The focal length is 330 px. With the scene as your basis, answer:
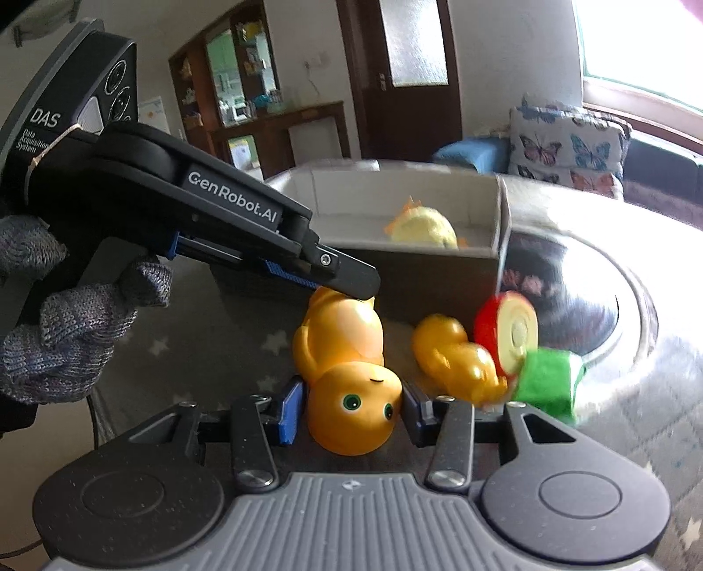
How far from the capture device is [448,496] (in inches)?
1.99

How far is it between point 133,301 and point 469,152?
1400 mm

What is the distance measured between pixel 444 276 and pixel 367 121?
98.23 inches

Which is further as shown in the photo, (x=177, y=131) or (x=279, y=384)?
(x=177, y=131)

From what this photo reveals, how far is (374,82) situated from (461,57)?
87.7 centimetres

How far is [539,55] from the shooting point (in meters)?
1.202

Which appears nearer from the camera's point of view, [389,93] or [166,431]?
[166,431]

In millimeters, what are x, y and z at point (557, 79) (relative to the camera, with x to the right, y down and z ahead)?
(1151, -1256, 1223)

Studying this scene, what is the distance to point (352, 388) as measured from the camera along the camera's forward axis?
0.122 metres

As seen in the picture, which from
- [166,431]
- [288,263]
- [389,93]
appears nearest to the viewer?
[166,431]

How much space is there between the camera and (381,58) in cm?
203.2

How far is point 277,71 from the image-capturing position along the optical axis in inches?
93.21

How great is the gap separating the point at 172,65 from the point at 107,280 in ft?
16.739

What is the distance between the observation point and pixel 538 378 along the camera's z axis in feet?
0.546

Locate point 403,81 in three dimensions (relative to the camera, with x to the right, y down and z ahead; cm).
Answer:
(40.8, -176.1, 212.5)

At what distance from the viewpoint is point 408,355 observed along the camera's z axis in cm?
24.0

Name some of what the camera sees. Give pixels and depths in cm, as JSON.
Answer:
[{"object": "red toy", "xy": [505, 334], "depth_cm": 19.6}, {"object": "cloth", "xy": [198, 347], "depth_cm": 27.8}]

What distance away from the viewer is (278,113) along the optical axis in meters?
2.008
